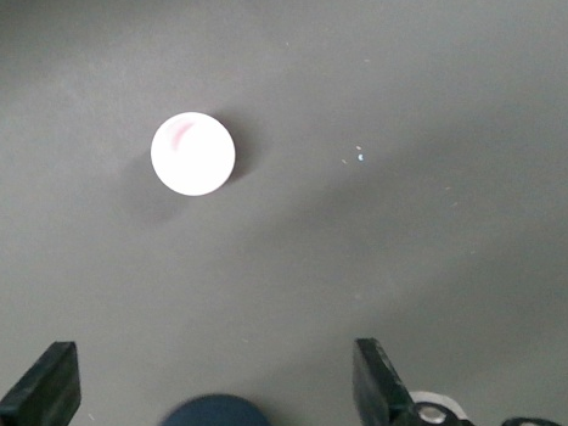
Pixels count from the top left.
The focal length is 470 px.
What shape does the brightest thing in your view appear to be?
It looks round, like a circle.
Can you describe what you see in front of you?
I see a plain grey surface with a bright white round object on it and a few tiny pale specks scattered around. Dark gripper parts show at the bottom edge, along with part of a dark rounded shape.
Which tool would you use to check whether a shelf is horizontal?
A spirit level
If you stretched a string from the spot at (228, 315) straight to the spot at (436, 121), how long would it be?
Taking depth into account, the spot at (228, 315) and the spot at (436, 121) are 32.9 centimeters apart.
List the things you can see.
White round object, dark rounded shape, gripper fingers, pale specks
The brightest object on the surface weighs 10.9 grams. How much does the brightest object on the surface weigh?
It weighs 10.9 grams.
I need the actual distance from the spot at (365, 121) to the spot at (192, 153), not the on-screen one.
The spot at (192, 153) lies at a distance from the spot at (365, 121) of about 19.5 centimeters.
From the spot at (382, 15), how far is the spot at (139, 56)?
The estimated distance from the spot at (139, 56) to the spot at (382, 15) is 26.4 centimeters.
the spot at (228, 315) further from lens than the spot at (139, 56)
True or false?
True
